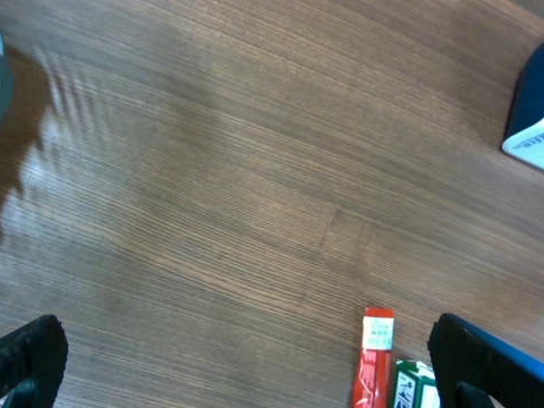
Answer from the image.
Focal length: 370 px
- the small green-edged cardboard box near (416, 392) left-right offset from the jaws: 13 cm right
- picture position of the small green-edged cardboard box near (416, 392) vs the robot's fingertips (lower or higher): lower
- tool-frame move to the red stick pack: 10 cm right, 18 cm down and 14 cm forward
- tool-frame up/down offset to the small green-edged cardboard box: 17 cm down
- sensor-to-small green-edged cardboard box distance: 27 cm
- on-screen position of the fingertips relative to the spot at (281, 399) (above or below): above
